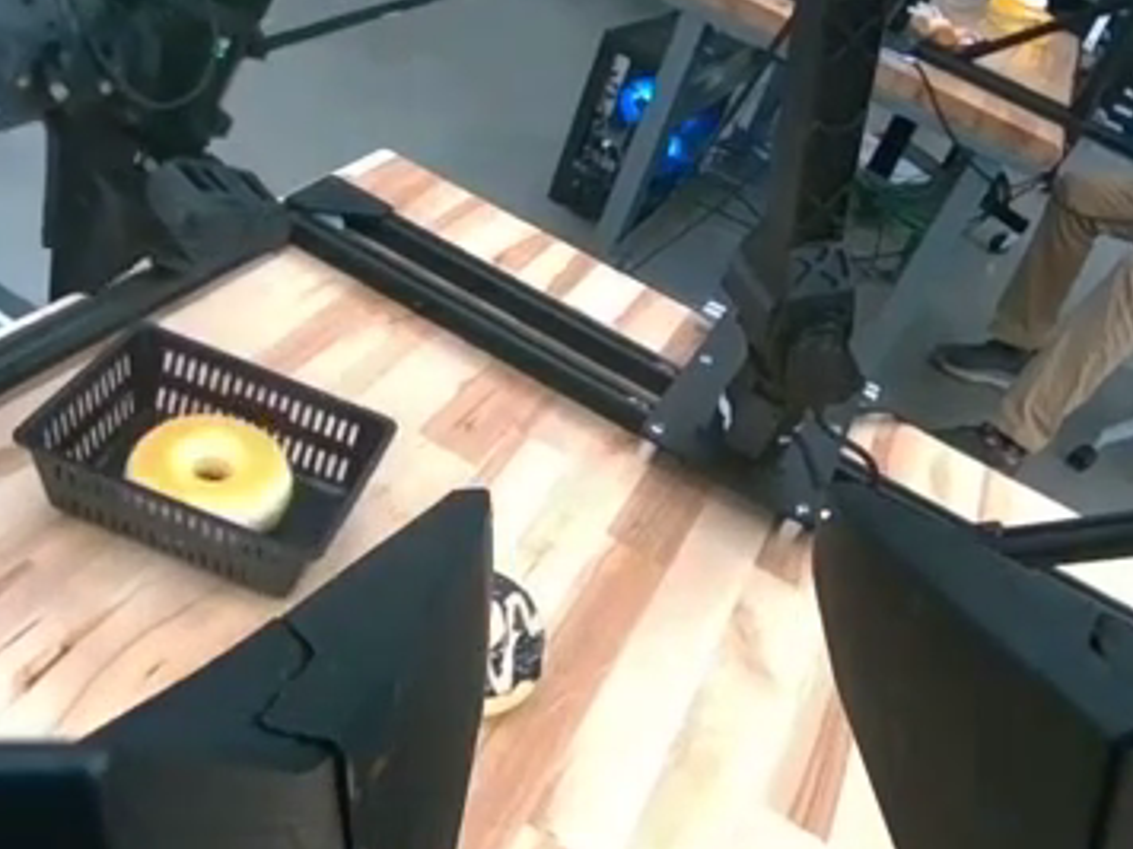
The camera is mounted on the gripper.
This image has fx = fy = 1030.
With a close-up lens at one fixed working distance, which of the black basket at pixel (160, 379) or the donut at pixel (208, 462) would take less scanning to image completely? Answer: the donut
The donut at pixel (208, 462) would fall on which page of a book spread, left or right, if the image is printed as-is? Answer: left
